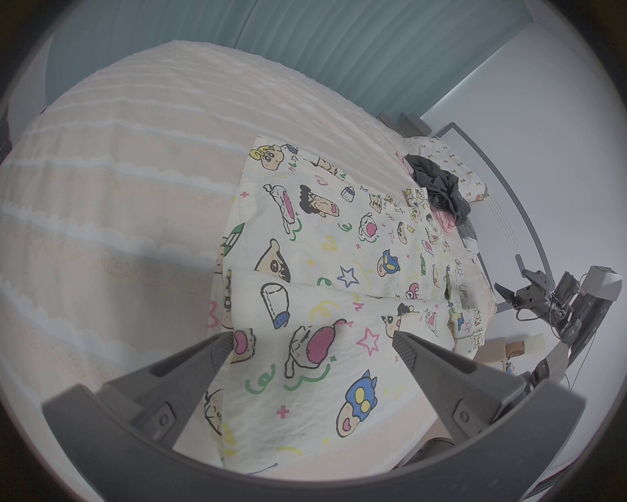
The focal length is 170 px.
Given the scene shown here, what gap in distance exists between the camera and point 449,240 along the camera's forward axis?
0.523 m

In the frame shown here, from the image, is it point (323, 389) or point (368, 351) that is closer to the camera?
point (323, 389)

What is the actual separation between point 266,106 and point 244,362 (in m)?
0.421

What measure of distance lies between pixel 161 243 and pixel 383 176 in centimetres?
47.2

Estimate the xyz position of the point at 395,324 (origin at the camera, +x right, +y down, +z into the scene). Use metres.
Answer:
(0.093, 0.081, 0.169)

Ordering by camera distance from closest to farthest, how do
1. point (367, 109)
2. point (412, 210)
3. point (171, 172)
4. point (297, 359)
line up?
point (297, 359) < point (171, 172) < point (412, 210) < point (367, 109)

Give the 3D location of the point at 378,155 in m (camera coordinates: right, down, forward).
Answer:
(0.213, -0.307, 0.483)

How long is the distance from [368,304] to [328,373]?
7.6 centimetres

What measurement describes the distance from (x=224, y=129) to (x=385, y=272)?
0.992ft

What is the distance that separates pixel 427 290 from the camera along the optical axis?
27.5 cm

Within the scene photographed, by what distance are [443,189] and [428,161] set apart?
0.159 meters

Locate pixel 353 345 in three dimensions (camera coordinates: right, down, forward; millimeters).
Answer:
(34, 79, 129)

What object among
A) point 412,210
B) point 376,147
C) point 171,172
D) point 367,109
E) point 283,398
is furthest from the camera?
point 367,109

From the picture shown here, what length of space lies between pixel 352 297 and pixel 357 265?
0.189ft

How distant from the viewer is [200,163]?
151 millimetres

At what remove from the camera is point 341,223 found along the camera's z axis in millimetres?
221

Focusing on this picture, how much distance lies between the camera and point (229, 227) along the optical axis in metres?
0.139

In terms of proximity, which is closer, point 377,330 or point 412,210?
point 377,330

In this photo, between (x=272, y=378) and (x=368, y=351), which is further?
(x=368, y=351)

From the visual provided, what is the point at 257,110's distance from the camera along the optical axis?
255 millimetres

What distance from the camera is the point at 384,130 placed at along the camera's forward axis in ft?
2.748

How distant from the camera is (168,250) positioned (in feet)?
0.349

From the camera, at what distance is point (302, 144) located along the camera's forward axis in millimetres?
269
